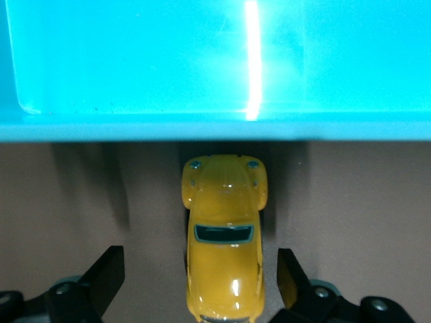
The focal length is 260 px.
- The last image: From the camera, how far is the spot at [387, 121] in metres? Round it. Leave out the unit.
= 0.14
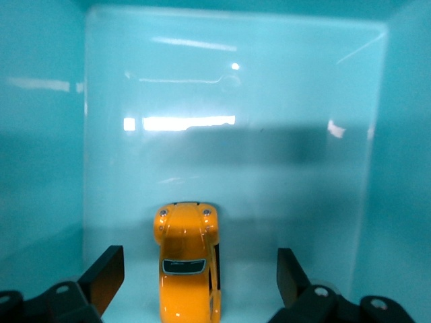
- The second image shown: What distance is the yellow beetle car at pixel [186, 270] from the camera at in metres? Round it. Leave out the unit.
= 0.18
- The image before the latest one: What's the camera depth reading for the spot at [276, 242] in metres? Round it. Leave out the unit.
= 0.17
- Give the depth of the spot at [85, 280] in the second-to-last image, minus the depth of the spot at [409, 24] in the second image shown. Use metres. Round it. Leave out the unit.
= -0.05
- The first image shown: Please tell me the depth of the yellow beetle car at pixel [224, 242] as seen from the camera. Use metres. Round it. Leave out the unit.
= 0.13
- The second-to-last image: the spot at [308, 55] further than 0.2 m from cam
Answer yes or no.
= no
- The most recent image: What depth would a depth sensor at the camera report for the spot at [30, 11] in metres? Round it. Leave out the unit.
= 0.15
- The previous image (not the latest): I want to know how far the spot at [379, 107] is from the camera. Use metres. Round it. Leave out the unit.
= 0.15
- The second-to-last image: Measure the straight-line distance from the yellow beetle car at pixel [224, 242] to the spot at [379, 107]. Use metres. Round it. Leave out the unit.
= 0.12
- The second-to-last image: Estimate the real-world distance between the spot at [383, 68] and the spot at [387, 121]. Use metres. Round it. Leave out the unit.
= 0.03
